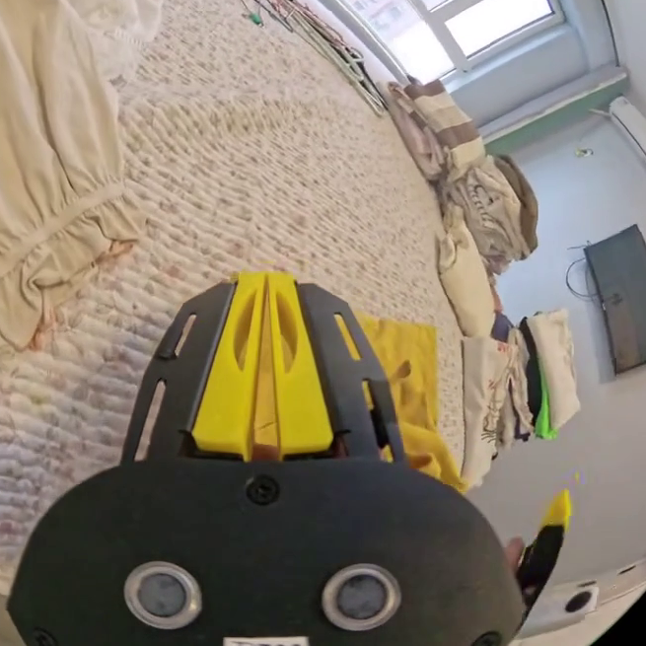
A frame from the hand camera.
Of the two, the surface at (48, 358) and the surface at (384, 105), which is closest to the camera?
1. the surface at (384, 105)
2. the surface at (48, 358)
2
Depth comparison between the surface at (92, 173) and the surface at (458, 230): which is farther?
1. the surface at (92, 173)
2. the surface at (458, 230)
2
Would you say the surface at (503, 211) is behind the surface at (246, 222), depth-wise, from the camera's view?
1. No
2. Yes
2
